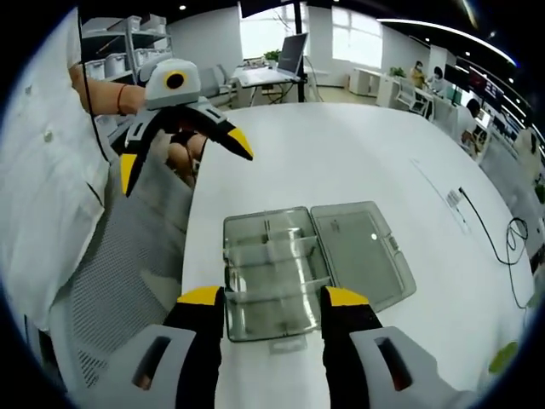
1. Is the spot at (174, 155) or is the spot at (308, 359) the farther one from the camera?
the spot at (174, 155)
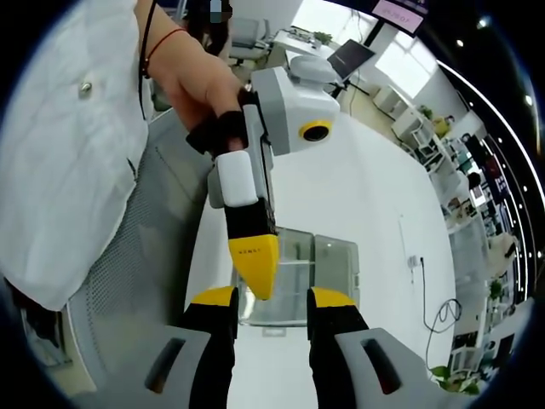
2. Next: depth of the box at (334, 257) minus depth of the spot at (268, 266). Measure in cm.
~22.1 cm
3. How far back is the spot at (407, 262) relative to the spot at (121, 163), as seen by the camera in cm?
~30.2 cm
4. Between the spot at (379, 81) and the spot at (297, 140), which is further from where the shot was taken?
the spot at (379, 81)
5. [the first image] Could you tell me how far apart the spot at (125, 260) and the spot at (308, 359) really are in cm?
~26.9 cm
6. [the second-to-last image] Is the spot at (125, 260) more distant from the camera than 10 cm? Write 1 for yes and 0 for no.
1
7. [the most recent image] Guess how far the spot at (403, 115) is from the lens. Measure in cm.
~270.0 cm
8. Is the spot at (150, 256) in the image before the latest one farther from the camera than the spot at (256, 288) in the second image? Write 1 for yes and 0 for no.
1
